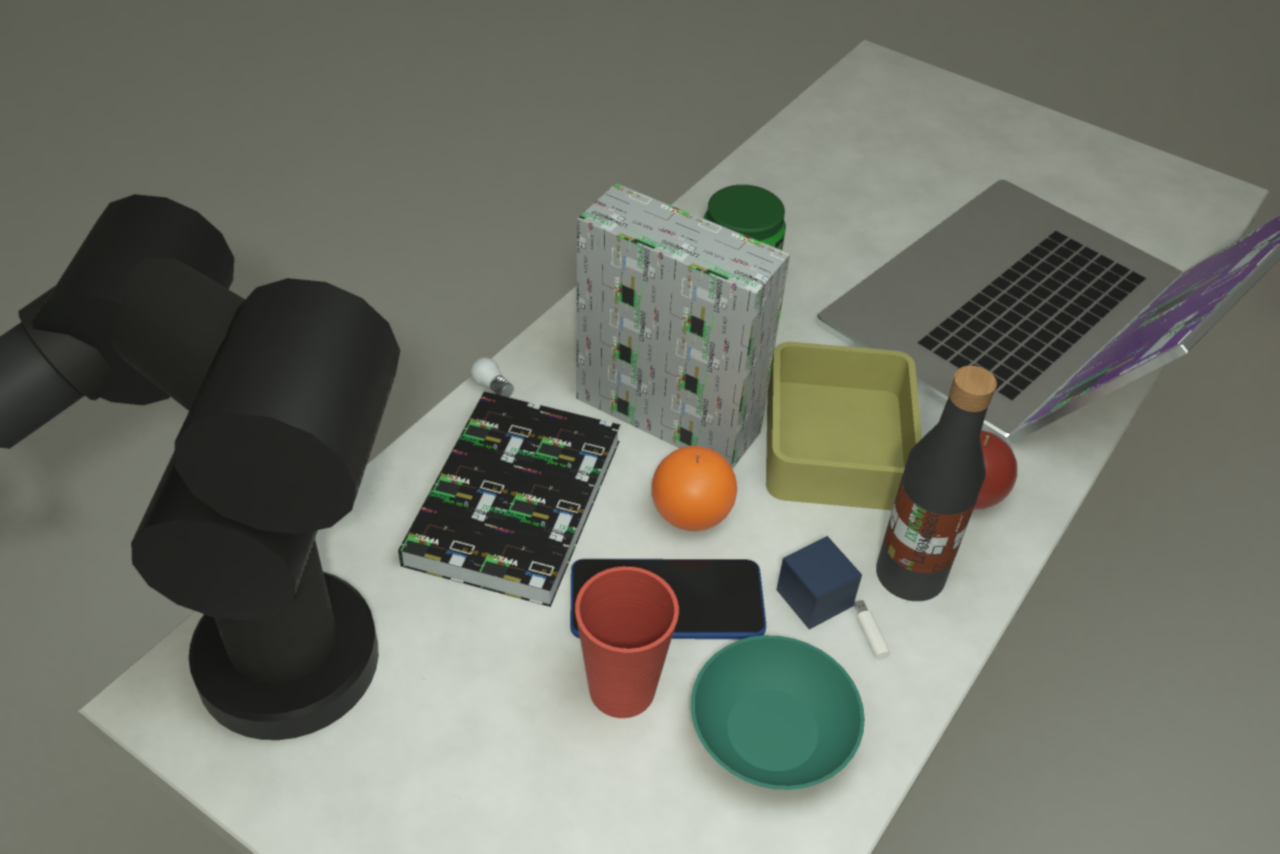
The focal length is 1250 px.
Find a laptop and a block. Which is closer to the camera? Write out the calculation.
Laptop: at (1040, 305), depth ≈ 129.2 cm
Block: at (818, 582), depth ≈ 99.6 cm
Comparison: 99.6 < 129.2
Answer: block
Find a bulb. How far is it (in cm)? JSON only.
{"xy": [490, 376], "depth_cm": 117.3}
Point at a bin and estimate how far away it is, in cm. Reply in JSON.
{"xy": [840, 424], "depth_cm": 117.6}
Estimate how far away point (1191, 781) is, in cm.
175.7
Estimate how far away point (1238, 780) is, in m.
1.761
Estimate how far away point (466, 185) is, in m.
2.635
